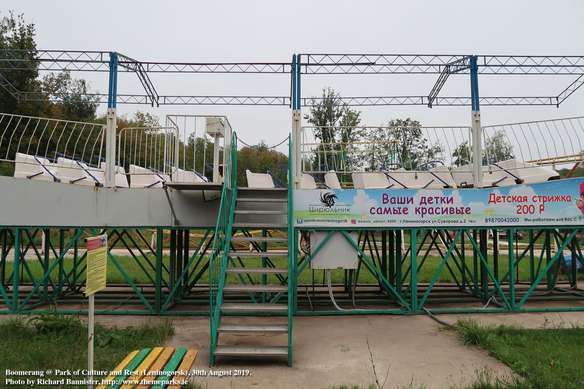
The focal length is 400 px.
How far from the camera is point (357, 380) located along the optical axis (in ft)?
16.5

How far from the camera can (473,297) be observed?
9.89 metres

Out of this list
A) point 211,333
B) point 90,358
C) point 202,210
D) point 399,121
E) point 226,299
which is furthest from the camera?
point 399,121

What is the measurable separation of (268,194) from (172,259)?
2801 millimetres

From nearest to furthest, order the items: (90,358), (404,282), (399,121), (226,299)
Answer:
(90,358)
(226,299)
(404,282)
(399,121)

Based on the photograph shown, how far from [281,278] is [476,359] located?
470 cm

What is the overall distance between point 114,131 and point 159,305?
3.62 meters

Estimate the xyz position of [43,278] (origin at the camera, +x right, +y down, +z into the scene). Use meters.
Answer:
(-4.92, 1.67, 7.90)

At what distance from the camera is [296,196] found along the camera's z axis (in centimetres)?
805

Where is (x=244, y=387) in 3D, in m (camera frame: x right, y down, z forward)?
(-0.57, 2.31, 4.77)

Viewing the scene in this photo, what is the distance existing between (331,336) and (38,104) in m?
31.1

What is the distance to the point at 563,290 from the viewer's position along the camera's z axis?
1058 cm

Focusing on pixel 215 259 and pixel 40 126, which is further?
pixel 40 126

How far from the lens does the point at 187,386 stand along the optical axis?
453 cm

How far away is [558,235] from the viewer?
9.03 meters

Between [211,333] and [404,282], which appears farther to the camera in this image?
[404,282]

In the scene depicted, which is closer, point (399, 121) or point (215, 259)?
point (215, 259)

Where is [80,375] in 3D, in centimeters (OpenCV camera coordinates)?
(-252, 216, 476)

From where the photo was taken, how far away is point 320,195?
809 centimetres

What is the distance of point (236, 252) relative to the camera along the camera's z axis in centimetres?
677

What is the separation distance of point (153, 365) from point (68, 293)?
667 centimetres

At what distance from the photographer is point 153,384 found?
14.4 ft

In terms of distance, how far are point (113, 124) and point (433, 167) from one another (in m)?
7.38
